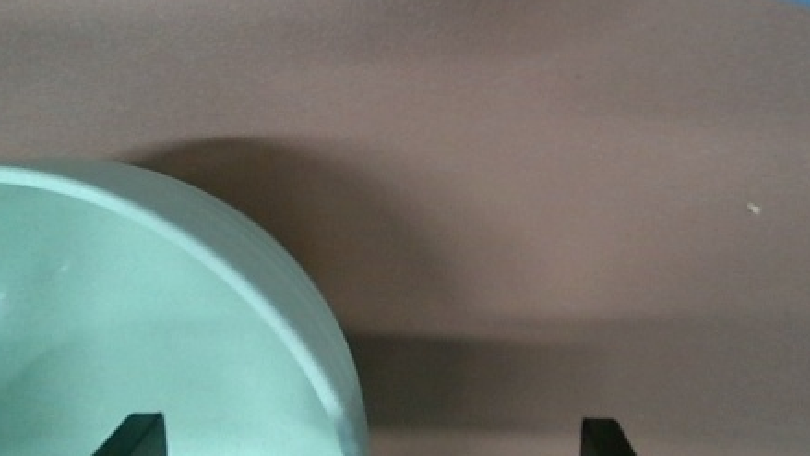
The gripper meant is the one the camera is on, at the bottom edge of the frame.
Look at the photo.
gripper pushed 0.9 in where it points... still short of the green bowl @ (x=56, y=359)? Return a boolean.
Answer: True
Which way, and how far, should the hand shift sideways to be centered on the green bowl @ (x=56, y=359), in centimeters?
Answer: Close to 9.2 cm left.
